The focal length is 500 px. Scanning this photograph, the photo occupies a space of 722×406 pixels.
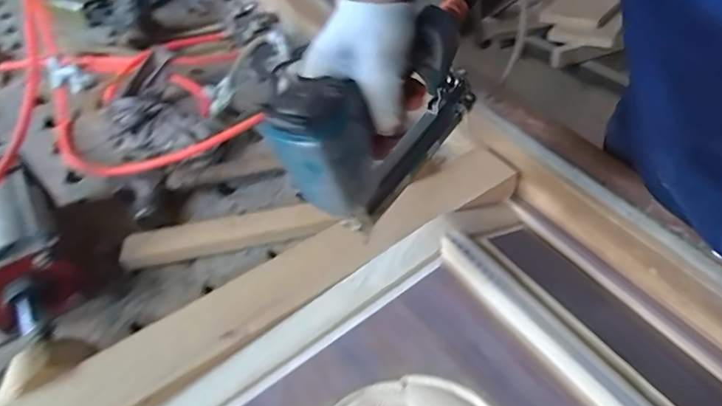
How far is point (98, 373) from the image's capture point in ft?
1.68

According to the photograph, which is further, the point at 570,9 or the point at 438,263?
the point at 570,9

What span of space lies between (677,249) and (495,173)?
0.22m

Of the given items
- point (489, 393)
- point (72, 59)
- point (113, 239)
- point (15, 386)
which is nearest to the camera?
point (489, 393)

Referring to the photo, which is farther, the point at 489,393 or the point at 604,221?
the point at 604,221

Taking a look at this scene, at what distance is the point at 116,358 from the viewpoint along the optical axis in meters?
0.52

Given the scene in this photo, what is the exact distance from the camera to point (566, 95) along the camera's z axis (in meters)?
1.81

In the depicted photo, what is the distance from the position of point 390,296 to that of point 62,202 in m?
0.56

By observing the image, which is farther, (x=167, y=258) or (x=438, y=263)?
(x=167, y=258)

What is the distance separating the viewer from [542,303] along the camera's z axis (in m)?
0.49

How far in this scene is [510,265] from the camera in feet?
1.77

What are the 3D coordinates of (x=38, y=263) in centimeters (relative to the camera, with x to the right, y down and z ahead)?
(-34.4, 6.6, 59.9)

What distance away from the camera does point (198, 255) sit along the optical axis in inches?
27.17

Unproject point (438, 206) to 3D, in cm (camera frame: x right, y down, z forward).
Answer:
(9.3, 0.4, 58.7)

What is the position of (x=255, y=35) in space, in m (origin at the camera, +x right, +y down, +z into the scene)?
(-0.179, -0.294, 0.919)

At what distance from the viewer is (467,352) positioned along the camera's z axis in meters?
0.47

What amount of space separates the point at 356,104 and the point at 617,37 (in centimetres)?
146.3

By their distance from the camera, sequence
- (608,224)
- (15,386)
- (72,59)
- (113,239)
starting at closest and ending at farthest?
(15,386) < (608,224) < (113,239) < (72,59)

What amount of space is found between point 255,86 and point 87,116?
28.0 cm

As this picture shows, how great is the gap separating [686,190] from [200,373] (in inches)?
17.77

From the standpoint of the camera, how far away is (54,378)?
0.50 meters

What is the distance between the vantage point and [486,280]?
20.20 inches

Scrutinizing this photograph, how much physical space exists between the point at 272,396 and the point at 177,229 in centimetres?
30.8
